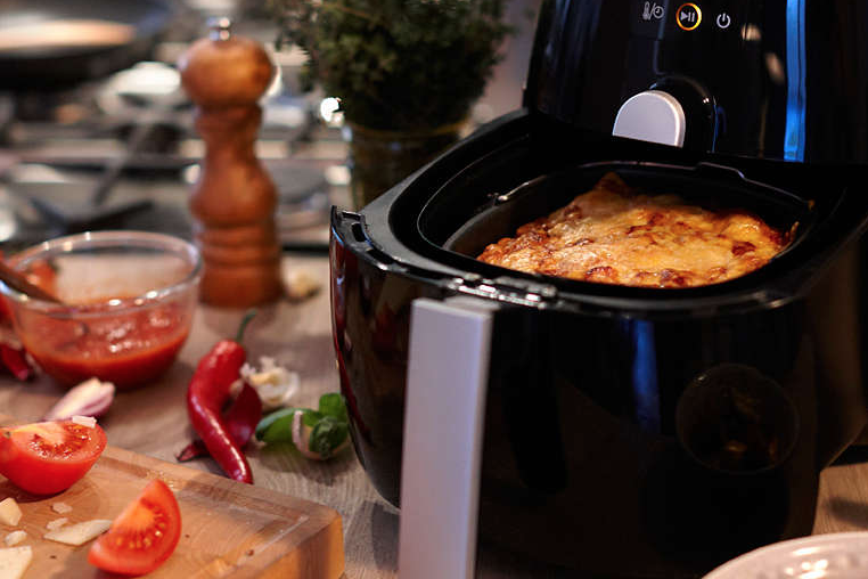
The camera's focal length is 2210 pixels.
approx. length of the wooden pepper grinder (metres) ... 0.17
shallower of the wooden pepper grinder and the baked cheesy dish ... baked cheesy dish
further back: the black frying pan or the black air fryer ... black frying pan
